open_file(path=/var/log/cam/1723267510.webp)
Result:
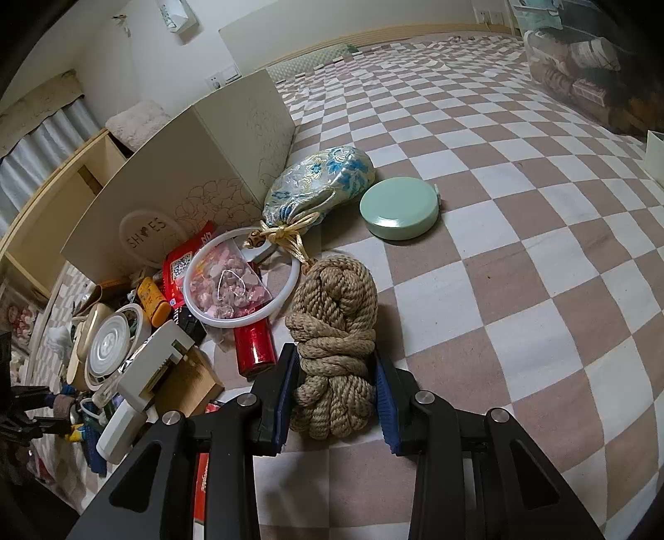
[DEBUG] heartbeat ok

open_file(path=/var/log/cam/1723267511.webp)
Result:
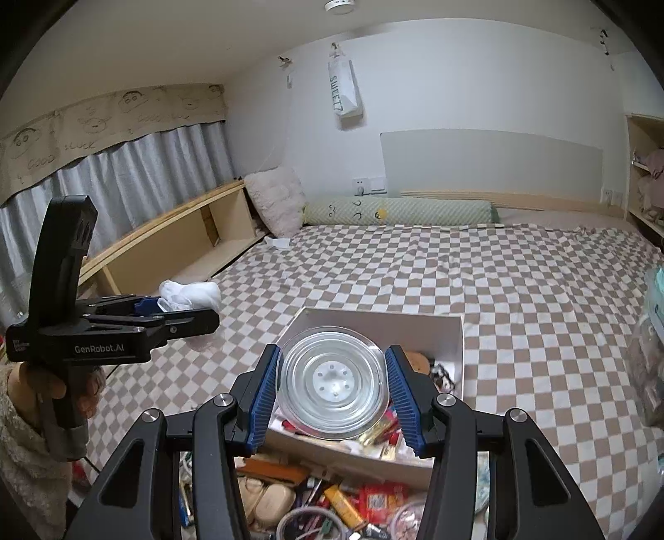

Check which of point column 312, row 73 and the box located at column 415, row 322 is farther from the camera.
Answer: It would be point column 312, row 73.
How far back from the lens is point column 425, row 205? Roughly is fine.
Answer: Roughly 41 inches from the viewpoint.
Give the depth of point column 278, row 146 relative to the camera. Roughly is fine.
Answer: Around 48 inches.
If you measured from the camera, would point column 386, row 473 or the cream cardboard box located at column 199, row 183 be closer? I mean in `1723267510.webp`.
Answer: Pretty sure it's point column 386, row 473.
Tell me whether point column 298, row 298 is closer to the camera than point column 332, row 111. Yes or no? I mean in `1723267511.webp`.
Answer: yes
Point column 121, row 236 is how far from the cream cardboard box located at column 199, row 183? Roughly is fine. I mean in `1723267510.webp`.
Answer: I get 5 inches.
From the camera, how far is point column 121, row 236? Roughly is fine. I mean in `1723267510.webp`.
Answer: It's about 7 inches away.
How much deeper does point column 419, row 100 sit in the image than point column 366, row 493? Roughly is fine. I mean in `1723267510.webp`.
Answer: Estimated 8 inches.
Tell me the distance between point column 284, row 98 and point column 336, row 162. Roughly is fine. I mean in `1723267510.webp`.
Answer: 21 inches or so.
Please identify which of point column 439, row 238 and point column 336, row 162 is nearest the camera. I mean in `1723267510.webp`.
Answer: Point column 439, row 238, by the look of it.
